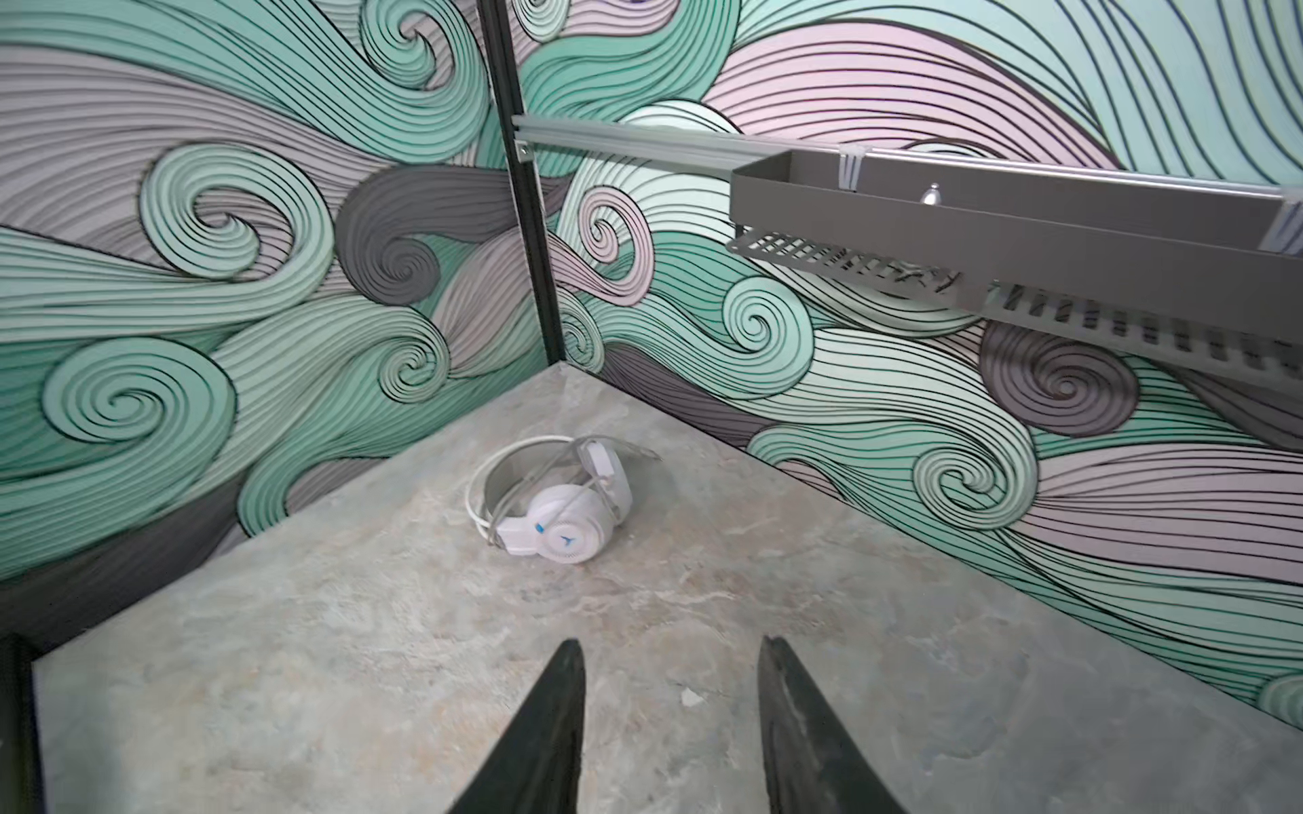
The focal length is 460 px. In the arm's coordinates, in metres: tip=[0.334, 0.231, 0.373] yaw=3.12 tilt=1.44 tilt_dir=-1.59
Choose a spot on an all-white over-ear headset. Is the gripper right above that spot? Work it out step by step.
All-white over-ear headset: at (564, 521)
Spot straight below the gripper: below the image
Gap right in the image ≈ -0.111 m
Gap up in the image ≈ 0.299 m
Image right, in the arm's axes = (cos(yaw), sin(yaw)) = (cos(3.12), sin(3.12)) = (-1.000, 0.022)
Image up, in the arm's axes = (-sin(yaw), cos(yaw)) = (-0.022, -1.000)
Move = gap right × image right + gap up × image up = -0.111 × (-1.000, 0.022) + 0.299 × (-0.022, -1.000) = (0.104, -0.301) m
Goal = tip + move = (0.334, 0.231) + (0.104, -0.301) = (0.438, -0.070) m
Length of the move = √(0.104² + (-0.301)²) = 0.318 m
Lined up (within 0.02 m)? 0.318 ≥ 0.02, so no
